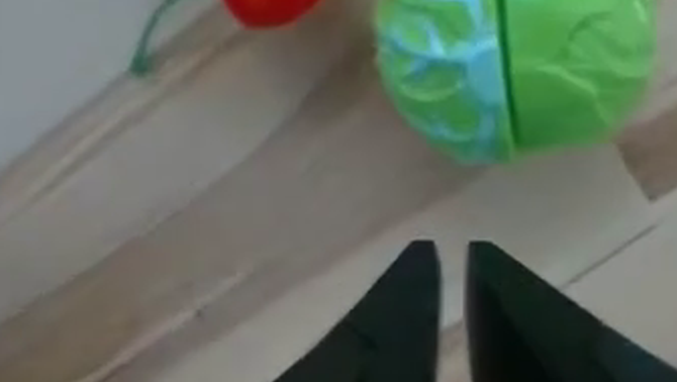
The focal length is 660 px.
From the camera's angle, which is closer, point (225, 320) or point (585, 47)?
point (585, 47)

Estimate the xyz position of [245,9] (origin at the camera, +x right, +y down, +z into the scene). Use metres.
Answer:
(-0.018, -0.035, 0.127)

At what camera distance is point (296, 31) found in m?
0.146

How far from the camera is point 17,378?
186mm

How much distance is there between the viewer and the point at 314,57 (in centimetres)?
14.8

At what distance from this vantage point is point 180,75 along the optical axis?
0.497ft

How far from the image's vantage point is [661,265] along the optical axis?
0.163 meters

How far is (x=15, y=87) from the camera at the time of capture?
0.155 m

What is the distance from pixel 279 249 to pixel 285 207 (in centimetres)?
1.2

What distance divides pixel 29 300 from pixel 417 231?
101 millimetres

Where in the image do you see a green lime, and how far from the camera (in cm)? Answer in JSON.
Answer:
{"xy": [516, 31], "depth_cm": 10.6}

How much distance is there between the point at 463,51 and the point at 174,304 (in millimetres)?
105

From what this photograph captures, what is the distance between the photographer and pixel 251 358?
180 mm

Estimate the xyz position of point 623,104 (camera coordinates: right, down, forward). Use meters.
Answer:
(0.051, -0.015, 0.111)

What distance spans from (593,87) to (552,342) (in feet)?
0.184

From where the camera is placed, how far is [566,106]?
0.362 feet

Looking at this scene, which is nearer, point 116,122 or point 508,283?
point 508,283
